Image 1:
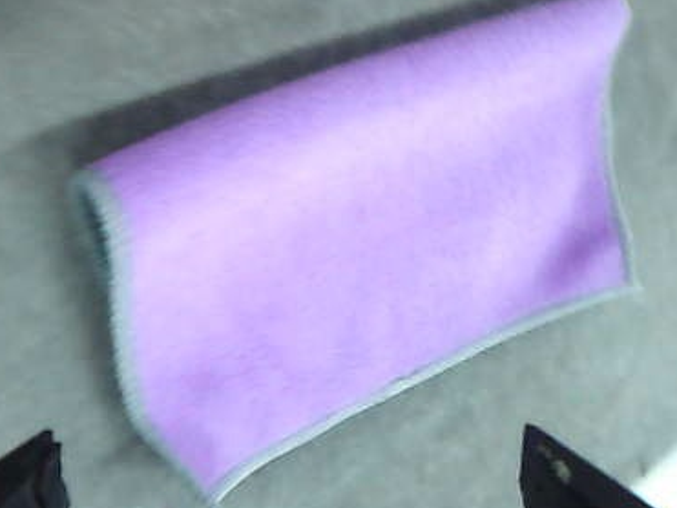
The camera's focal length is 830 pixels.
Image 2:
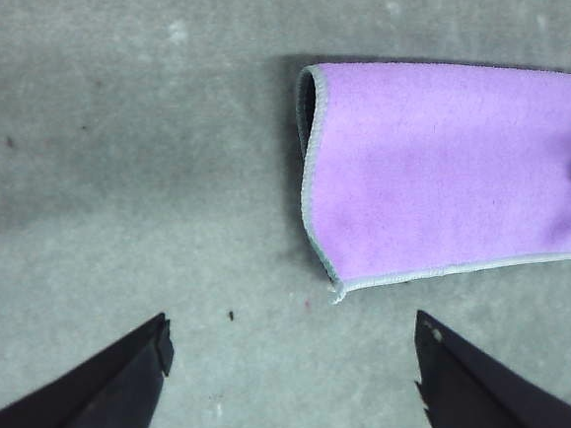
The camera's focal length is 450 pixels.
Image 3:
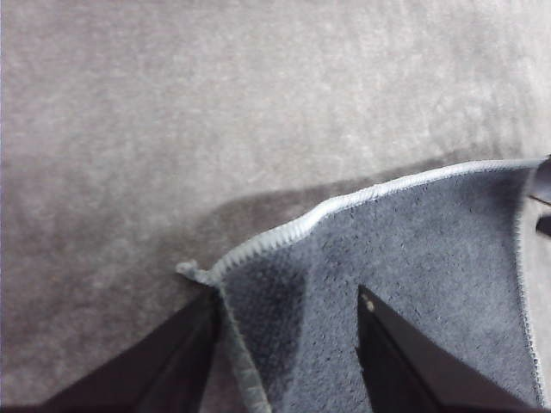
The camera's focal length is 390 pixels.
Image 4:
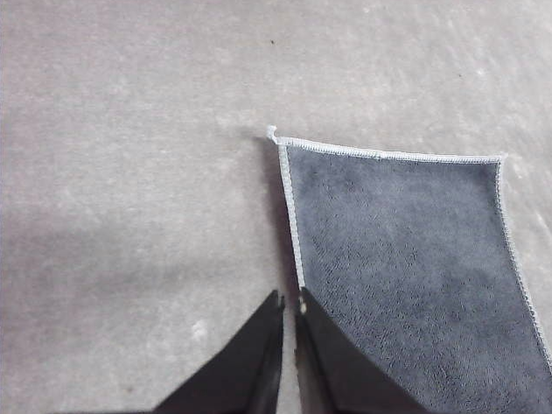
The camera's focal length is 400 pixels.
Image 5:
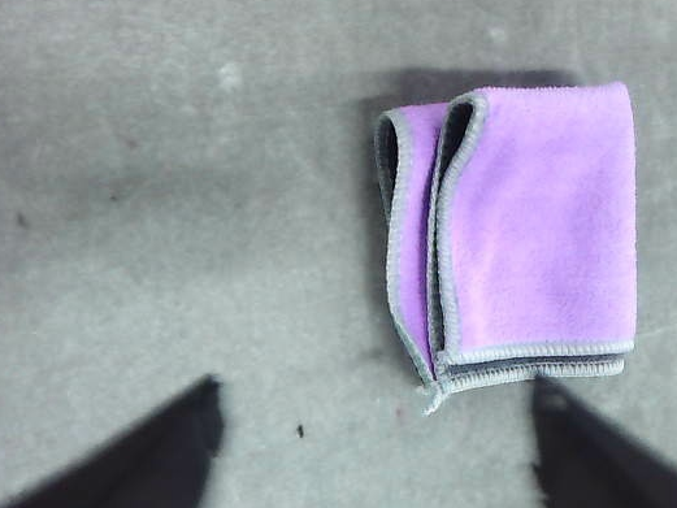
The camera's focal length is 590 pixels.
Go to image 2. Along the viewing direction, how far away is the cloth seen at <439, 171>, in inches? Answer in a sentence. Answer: In camera coordinates, the cloth seen at <439, 171> has a depth of 10.5 inches.
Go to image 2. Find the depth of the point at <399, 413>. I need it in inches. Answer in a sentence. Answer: The z-distance from the camera to the point at <399, 413> is 11.0 inches.
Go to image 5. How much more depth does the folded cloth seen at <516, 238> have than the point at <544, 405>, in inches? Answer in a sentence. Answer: From the viewpoint, the folded cloth seen at <516, 238> is farther than the point at <544, 405> by approximately 5.7 inches.
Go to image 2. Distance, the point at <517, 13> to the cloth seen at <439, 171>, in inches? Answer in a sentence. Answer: The estimated distance from the cloth seen at <439, 171> to the point at <517, 13> is 5.1 inches.
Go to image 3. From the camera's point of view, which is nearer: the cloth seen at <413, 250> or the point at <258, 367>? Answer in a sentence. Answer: For the cloth seen at <413, 250> versus the point at <258, 367>, closer to the camera is the point at <258, 367>.
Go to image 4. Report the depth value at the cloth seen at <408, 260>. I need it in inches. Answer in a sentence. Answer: The camera's distance to the cloth seen at <408, 260> comes out to 12.0 inches.
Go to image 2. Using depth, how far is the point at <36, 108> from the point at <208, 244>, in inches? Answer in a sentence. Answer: Measured in 3D, the distance from the point at <36, 108> to the point at <208, 244> is 3.7 inches.
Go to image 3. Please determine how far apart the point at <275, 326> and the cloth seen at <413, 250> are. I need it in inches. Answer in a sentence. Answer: In the real scene, the point at <275, 326> and the cloth seen at <413, 250> are separated by 3.6 inches, point to point.
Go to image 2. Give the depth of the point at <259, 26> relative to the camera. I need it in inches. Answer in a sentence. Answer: The point at <259, 26> sits 9.0 inches from the camera.
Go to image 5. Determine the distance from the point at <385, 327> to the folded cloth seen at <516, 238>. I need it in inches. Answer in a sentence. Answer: The real-world distance between the point at <385, 327> and the folded cloth seen at <516, 238> is approximately 2.8 inches.
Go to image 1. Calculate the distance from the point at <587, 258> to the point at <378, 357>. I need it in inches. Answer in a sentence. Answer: The point at <587, 258> and the point at <378, 357> sit about 4.7 inches from each other.
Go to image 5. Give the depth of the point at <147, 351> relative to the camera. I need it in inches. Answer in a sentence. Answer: The point at <147, 351> has a depth from the camera of 8.5 inches.
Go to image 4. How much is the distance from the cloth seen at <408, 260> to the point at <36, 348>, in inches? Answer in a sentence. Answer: A straight line from the cloth seen at <408, 260> to the point at <36, 348> would be 9.7 inches long.
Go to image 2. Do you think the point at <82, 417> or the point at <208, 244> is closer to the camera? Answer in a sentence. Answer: Comparing how far the point at <82, 417> and the point at <208, 244> are from the camera, the nearer is the point at <82, 417>.
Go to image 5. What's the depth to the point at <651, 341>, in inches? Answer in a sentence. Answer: Seen from the camera, the point at <651, 341> lies at a depth of 12.0 inches.
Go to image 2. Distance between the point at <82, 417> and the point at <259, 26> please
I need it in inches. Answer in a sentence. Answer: The vector from the point at <82, 417> to the point at <259, 26> has a length of 7.8 inches.
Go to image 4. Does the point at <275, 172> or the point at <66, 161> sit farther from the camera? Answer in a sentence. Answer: From the camera's viewpoint, the farther of the point at <275, 172> and the point at <66, 161> is the point at <275, 172>.
